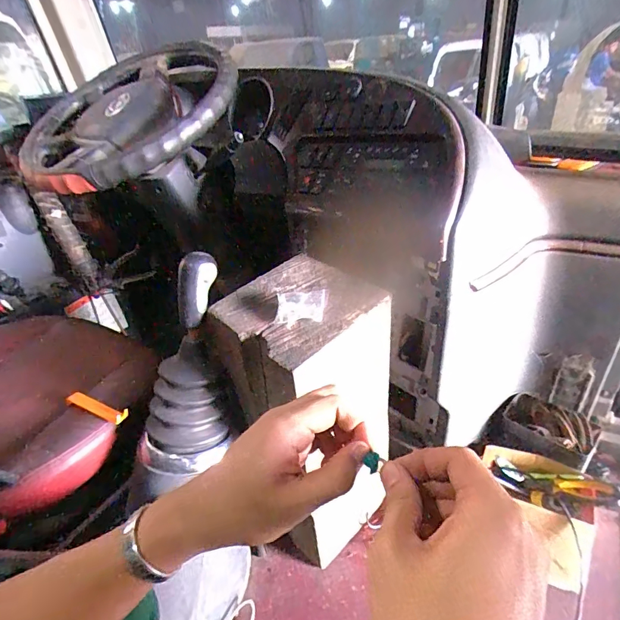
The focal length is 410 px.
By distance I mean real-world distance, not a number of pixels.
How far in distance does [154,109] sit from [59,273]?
62.3cm

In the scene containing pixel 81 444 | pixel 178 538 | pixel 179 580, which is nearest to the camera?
pixel 178 538

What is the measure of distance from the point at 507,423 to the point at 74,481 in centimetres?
82.5

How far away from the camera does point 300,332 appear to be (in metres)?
0.541

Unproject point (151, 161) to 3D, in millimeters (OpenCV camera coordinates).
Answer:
(-290, -272, 754)

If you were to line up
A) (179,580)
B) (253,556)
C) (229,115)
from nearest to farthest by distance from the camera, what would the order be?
(179,580) < (253,556) < (229,115)

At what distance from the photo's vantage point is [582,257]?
743 mm

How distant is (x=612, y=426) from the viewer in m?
0.908

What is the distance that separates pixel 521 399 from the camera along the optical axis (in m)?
0.928

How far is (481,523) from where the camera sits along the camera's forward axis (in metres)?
0.195

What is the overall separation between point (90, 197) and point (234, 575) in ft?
3.215

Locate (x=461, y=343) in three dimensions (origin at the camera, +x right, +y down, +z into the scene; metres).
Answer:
(0.266, 0.059, 0.724)

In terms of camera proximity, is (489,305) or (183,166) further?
(183,166)

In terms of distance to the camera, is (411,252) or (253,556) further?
(253,556)

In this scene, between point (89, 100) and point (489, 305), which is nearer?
point (489, 305)

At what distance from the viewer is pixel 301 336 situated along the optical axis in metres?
0.535

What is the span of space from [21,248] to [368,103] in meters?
1.018

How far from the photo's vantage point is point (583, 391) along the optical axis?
0.860 meters

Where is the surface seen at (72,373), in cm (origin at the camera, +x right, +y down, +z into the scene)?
(-48.2, 12.9, 83.8)

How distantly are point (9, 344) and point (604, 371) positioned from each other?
1260 millimetres

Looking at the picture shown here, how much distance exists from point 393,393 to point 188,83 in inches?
37.94

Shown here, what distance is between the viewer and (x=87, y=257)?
1200 mm

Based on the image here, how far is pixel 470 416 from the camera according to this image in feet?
2.769
